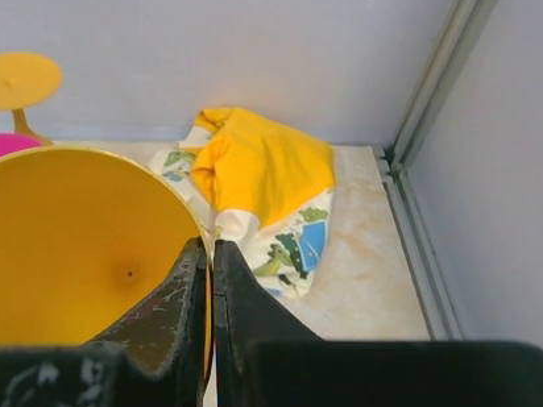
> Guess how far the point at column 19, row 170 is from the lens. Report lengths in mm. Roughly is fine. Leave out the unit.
133
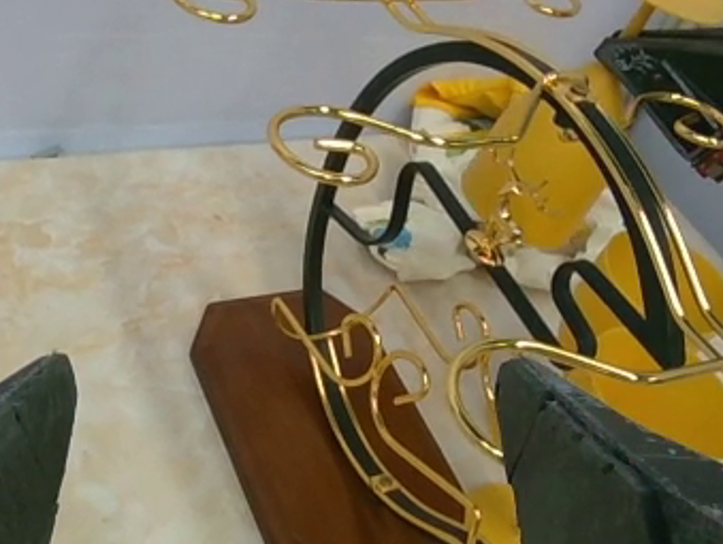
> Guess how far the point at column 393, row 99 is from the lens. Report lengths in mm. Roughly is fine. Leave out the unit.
806
